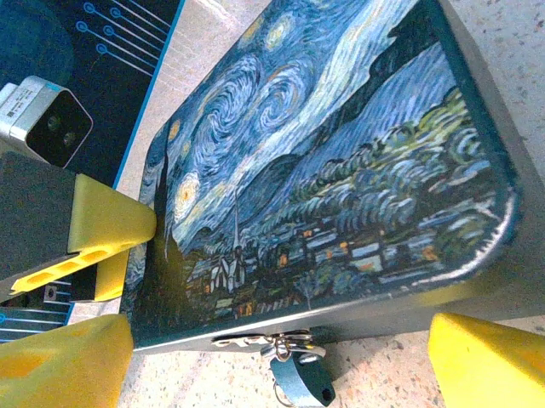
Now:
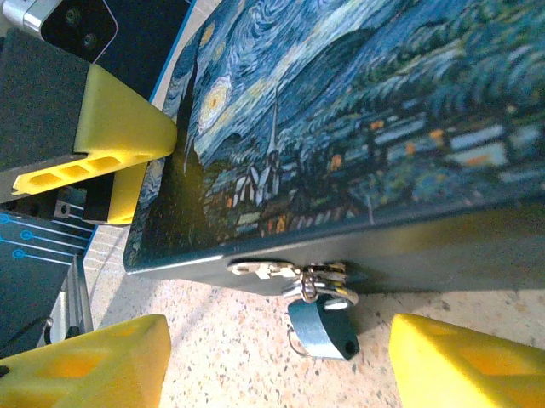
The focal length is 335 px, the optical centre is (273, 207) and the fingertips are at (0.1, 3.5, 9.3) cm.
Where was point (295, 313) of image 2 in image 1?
[276, 369]
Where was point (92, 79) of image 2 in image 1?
[79, 188]
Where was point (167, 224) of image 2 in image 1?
[155, 306]
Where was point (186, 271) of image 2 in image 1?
[175, 346]
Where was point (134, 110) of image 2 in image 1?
[119, 209]
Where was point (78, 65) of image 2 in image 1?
[66, 177]
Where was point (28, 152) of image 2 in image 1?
[26, 259]
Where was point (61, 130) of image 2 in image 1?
[55, 235]
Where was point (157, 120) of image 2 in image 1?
[138, 213]
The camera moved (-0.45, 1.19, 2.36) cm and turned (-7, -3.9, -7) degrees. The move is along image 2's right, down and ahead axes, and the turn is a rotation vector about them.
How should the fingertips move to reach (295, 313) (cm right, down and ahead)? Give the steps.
In image 1: (276, 369)
Lens distortion: small
With the camera's turn undone = (276, 369) rotated by (7, 3.9, 7) degrees = (282, 322)
Parallax in x = 282 - 295 = -13 px
Pixels from centre = 282 - 273 = 9 px
Depth = (focal length * move right - pixels from centre * move ahead) / parallax = (335 * (-0.45) - 9 * 2.36) / (-13) = (-150.75 - 21.24) / (-13) = -171.99 / (-13) = 13.2 cm
Right of the camera = (x - centre x) * depth / focal length = (295 - 273) * 13.2 / 335 = 0.9 cm
Down from the camera = (y - centre y) * depth / focal length = (313 - 207) * 13.2 / 335 = 4.2 cm
From the fingertips = (right, down, depth) - fingertips = (0.9, 4.2, 13.2) - (0.1, 3.5, 9.3) = (0.8, 0.7, 3.9) cm
Between the fingers? no
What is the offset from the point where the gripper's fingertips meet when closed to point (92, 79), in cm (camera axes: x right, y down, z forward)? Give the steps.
In image 1: (79, 188)
Lens distortion: small
With the camera's turn undone = (79, 188) rotated by (7, 3.9, 7) degrees = (111, 126)
Parallax in y = 126 - 79 = 47 px
Pixels from centre = 126 - 207 = -81 px
Depth = (focal length * move down - pixels from centre * move ahead) / parallax = (335 * 1.19 - (-81) * 2.36) / 47 = (398.65 - (-191.16)) / 47 = 589.81 / 47 = 12.5 cm
Right of the camera = (x - centre x) * depth / focal length = (92 - 273) * 12.5 / 335 = -6.8 cm
Down from the camera = (y - centre y) * depth / focal length = (79 - 207) * 12.5 / 335 = -4.8 cm
From the fingertips = (right, down, depth) - fingertips = (-6.8, -4.8, 12.5) - (0.1, 3.5, 9.3) = (-6.9, -8.3, 3.2) cm
Between the fingers? no
